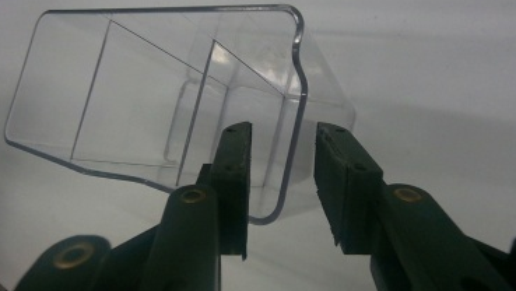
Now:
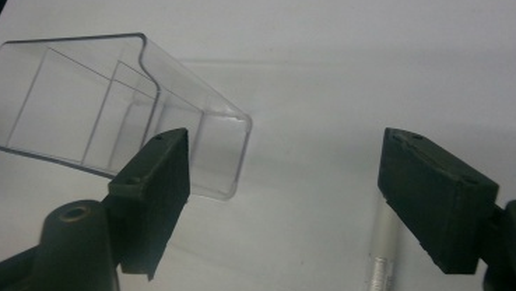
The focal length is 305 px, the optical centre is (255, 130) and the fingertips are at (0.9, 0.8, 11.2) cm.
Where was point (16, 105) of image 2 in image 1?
[77, 104]
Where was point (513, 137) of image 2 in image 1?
out of view
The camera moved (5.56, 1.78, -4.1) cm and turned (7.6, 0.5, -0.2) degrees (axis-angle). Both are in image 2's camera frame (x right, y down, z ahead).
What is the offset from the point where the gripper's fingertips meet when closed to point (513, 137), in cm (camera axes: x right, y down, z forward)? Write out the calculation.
In image 1: out of view, so can't triangulate
Depth: about 14.4 cm
Right of the camera = (x - centre x) * depth / focal length = (513 - 255) * 14.4 / 305 = 12.2 cm
Down from the camera = (y - centre y) * depth / focal length = (137 - 130) * 14.4 / 305 = 0.3 cm
Offset = (right, down, depth) - fingertips = (12.2, 0.3, 14.4) - (0.9, 0.8, 11.2) = (11.3, -0.5, 3.2) cm
Is that point where the fingertips would close? no
